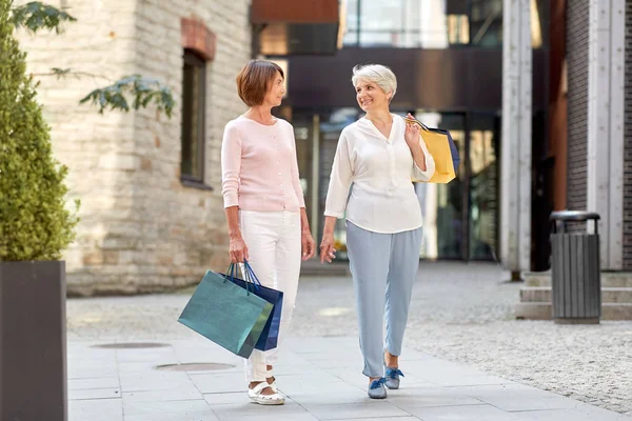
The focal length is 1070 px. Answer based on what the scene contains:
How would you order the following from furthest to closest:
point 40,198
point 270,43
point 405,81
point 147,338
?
point 405,81 > point 270,43 > point 147,338 > point 40,198

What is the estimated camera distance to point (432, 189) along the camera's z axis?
25.9 meters

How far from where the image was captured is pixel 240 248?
5.49 meters

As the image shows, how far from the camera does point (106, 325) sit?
10.7 m

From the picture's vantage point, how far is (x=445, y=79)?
24859 millimetres

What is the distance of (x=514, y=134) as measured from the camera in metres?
16.5

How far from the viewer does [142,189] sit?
14430 mm

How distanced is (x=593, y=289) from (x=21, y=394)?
22.6 ft

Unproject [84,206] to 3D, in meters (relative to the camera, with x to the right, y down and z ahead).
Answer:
(-3.08, -0.05, 14.25)

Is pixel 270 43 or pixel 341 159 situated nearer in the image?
pixel 341 159

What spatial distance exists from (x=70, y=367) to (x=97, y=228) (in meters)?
6.99

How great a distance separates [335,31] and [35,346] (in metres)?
14.0

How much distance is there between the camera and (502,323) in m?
10.6

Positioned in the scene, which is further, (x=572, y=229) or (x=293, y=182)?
(x=572, y=229)

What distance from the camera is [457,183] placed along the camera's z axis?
25828 millimetres

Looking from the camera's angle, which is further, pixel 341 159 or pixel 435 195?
pixel 435 195

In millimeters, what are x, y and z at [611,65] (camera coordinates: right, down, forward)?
(3654, -1791, 13242)

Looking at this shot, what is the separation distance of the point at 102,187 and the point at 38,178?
32.2 feet

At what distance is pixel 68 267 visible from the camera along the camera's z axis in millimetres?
14211

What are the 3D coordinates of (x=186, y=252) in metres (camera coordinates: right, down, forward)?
(-1.89, 0.61, 15.65)

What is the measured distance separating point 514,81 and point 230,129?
11.6 metres

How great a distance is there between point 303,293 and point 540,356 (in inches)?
319

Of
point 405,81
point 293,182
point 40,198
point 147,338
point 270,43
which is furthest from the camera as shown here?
point 405,81
